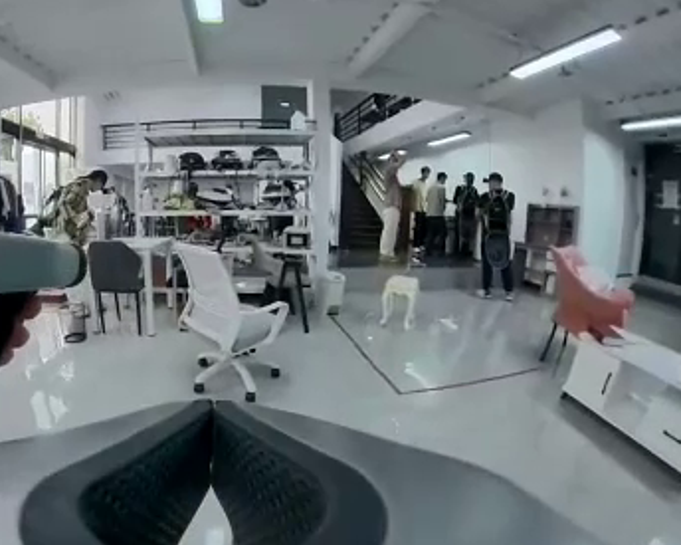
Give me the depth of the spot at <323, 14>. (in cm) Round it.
About 238 centimetres
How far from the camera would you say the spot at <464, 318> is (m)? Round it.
About 3.39 metres
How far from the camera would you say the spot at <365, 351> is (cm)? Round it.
About 238 centimetres
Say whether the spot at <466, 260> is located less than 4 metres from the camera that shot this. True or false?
False
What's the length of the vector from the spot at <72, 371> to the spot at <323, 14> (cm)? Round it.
About 369 centimetres
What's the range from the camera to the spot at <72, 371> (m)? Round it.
About 1.33 metres
